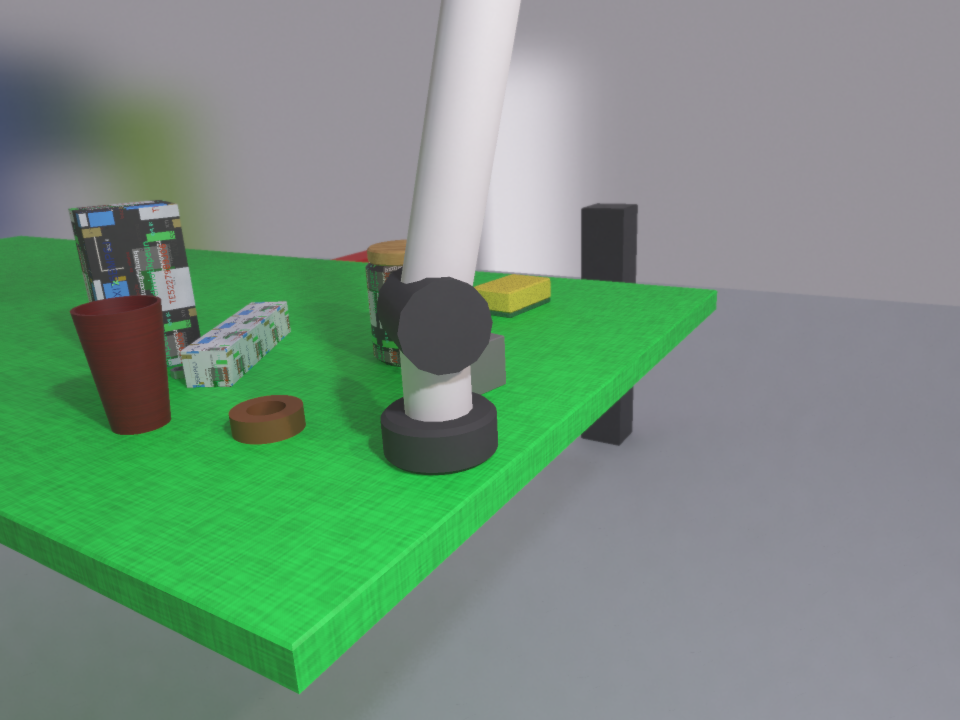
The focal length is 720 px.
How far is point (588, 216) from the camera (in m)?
2.41
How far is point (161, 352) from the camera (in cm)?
60.0
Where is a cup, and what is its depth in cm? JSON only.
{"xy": [127, 360], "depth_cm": 57.6}
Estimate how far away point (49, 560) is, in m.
0.47
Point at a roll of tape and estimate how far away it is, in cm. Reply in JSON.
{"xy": [267, 425], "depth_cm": 56.6}
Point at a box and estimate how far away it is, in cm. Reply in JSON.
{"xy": [235, 345], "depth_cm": 71.3}
